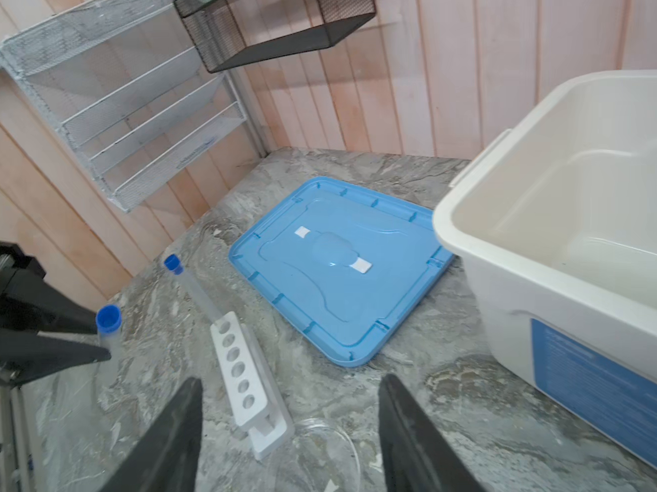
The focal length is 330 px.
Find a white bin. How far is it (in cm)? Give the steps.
Pixel: (507, 304)
Edges: (611, 71), (611, 438)
Size in pixels = 438 - 71 = 367 px
Actual size: about 27.3 cm
Distance = focal length * actual size / size in pixels = 330 * 27.3 / 367 = 24.5 cm
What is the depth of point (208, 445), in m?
0.371
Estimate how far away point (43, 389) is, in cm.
55.1
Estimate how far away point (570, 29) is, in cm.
38.4
